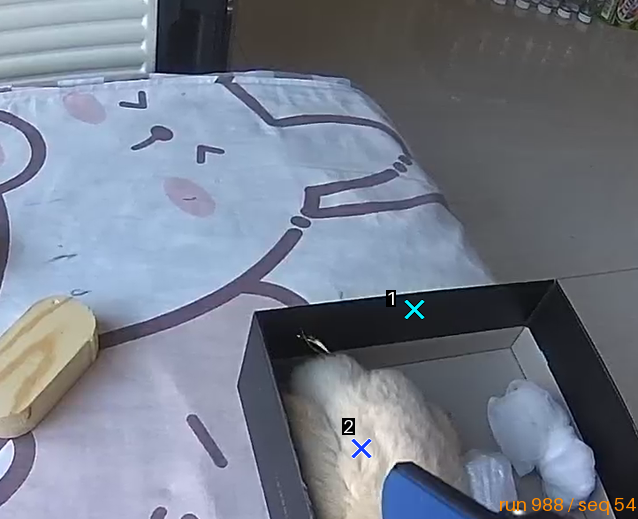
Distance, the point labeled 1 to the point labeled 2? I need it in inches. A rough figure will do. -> 4
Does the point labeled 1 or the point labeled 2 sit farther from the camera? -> point labeled 1
